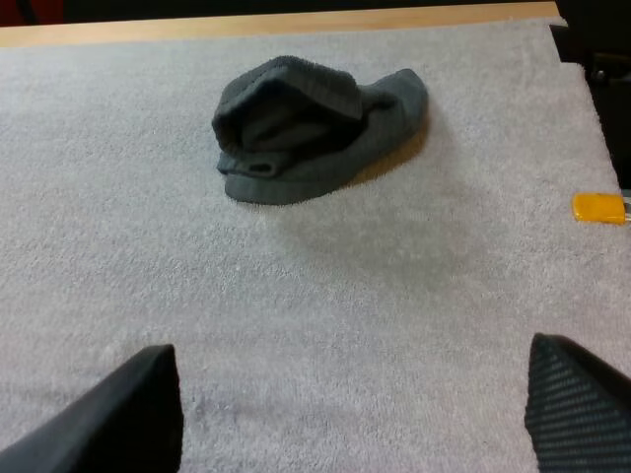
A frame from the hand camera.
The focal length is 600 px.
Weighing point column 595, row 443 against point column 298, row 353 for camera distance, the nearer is point column 595, row 443.
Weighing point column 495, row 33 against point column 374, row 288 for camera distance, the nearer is point column 374, row 288.
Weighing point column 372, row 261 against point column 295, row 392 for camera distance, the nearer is point column 295, row 392.
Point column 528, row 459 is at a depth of 13 in.
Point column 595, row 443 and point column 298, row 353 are 12 in apart.
